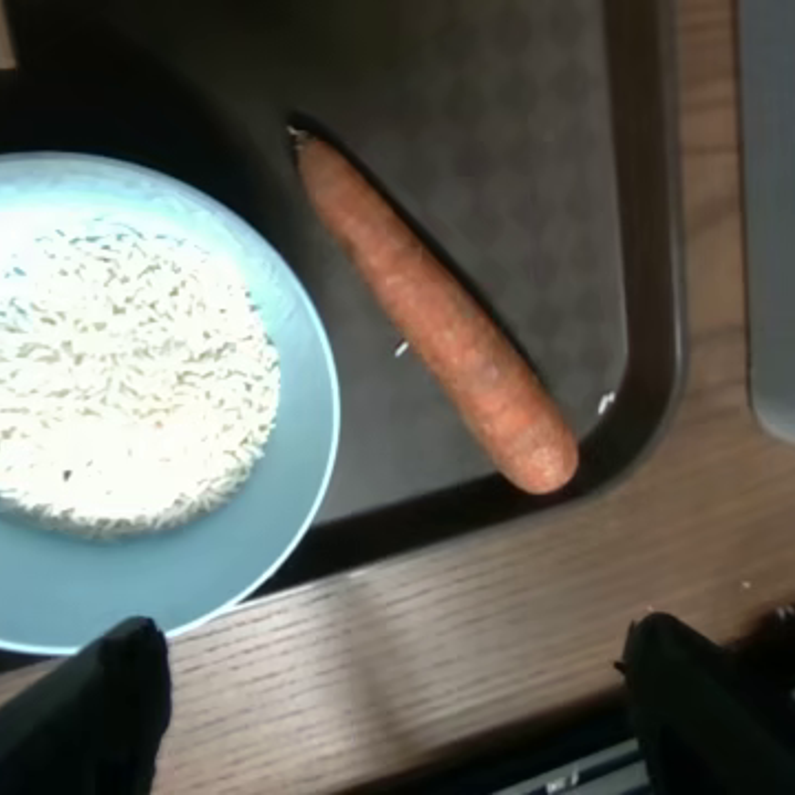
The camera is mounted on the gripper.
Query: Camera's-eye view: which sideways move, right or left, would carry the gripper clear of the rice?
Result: Right
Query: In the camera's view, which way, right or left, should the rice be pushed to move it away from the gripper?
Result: Left
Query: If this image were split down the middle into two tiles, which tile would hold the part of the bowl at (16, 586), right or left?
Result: Left
